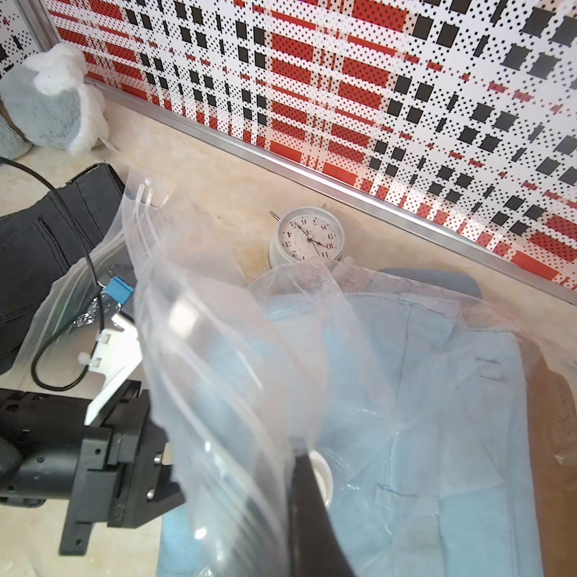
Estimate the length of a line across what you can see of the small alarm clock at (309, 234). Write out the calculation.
Physical span: about 10.9 cm
Edges: (271, 239), (344, 231)
Apparent span = sqrt((344 - 271)^2 + (239 - 231)^2) = 73 px
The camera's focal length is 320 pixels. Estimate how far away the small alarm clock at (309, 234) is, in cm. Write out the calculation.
Depth = focal length * physical span / apparent span = 320 * 10.9 / 73 = 47.8 cm
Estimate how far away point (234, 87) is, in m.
0.57
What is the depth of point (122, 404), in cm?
21.0
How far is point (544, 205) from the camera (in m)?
0.47
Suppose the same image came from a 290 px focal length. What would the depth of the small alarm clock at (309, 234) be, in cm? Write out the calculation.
Depth = focal length * physical span / apparent span = 290 * 10.9 / 73 = 43.3 cm
